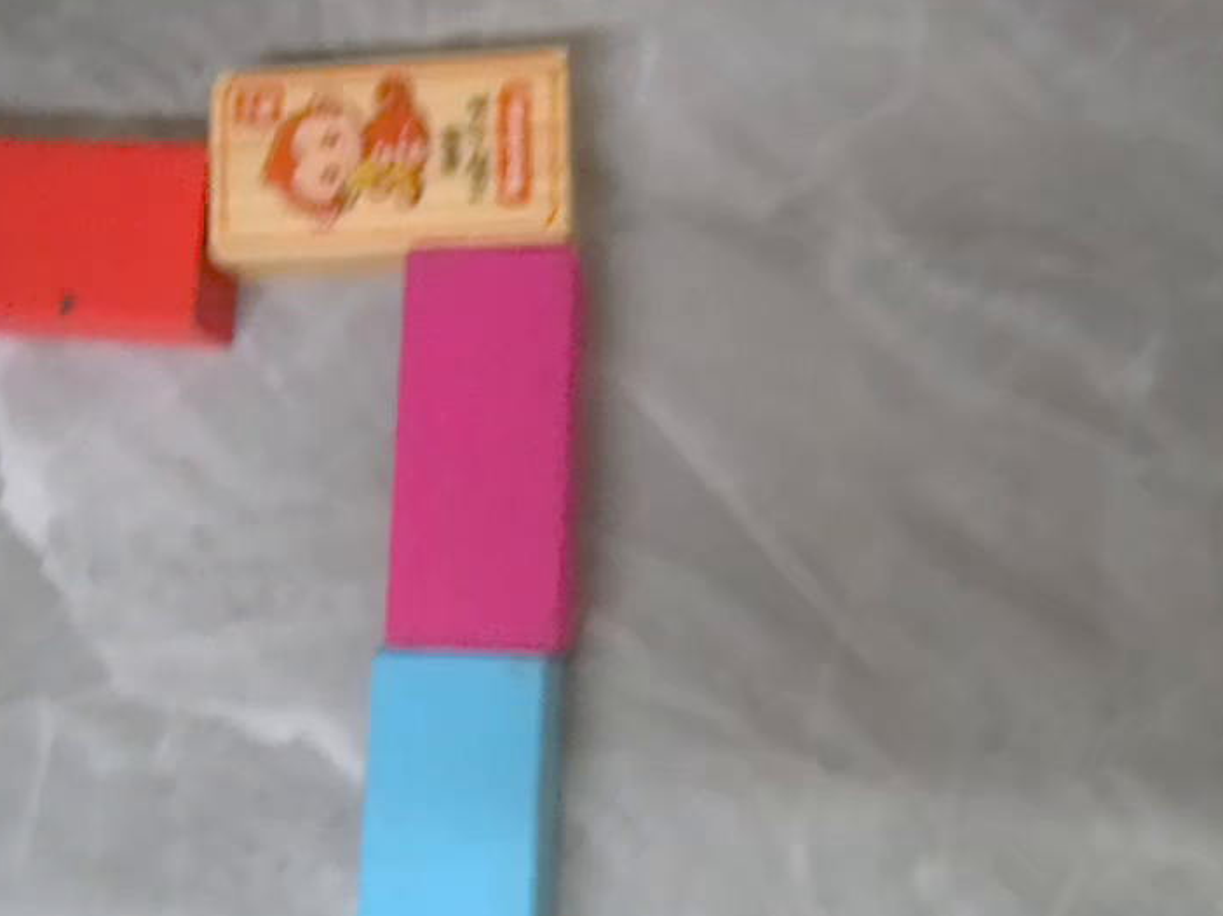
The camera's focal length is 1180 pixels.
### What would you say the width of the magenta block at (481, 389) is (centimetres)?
~3 cm

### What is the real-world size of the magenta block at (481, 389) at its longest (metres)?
~0.06 m

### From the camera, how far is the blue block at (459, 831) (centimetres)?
~18 cm

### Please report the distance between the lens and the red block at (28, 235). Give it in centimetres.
~20 cm

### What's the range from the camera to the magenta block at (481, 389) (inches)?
~7 in

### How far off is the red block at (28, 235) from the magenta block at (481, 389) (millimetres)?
~82 mm

